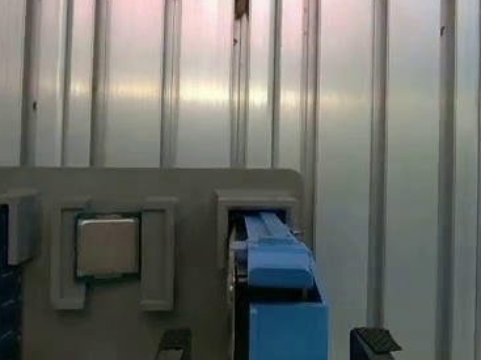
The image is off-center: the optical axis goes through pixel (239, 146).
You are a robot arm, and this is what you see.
**Write the position of the square chip relative to the camera as x, y, z, in centimetres, using the axes x right, y down, z forward.**
(-7.0, 5.3, 27.6)

**Determine the 3D coordinates of the blue strip in the camera frame, defined as x right, y down, z forward, and express them in centimetres.**
(-12.0, 8.7, 26.9)

